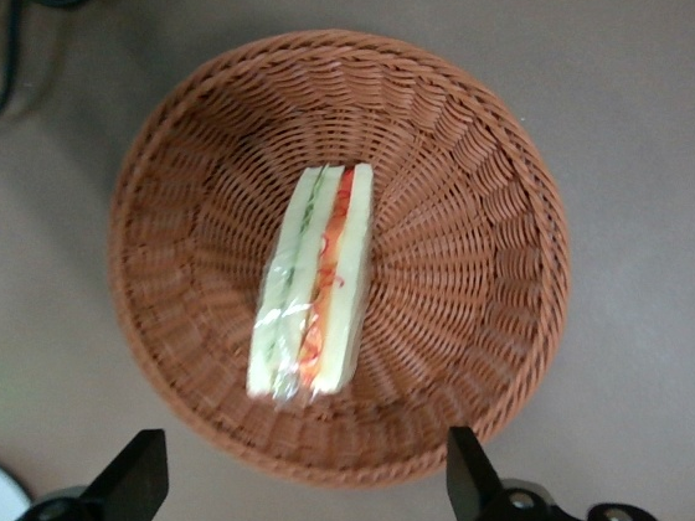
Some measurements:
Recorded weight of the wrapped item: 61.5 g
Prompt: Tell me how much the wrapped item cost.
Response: The photo doesn't show a price, so I can't tell what it cost.

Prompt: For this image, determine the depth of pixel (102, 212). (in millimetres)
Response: 375 millimeters.

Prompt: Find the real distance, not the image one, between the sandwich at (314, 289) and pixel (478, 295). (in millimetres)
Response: 128 millimeters.

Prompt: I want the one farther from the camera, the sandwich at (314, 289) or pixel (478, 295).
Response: Pixel (478, 295).

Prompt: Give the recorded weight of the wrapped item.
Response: 61.5 g

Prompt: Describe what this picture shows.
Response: A clear-wrapped sandwich with green and red-orange fillings lies in a round brown wicker basket on a grey surface, with two black gripper fingers at the bottom edge.

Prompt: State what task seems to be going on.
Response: The gripper seems to be either picking a wrapped sandwich out of a basket or placing it there.

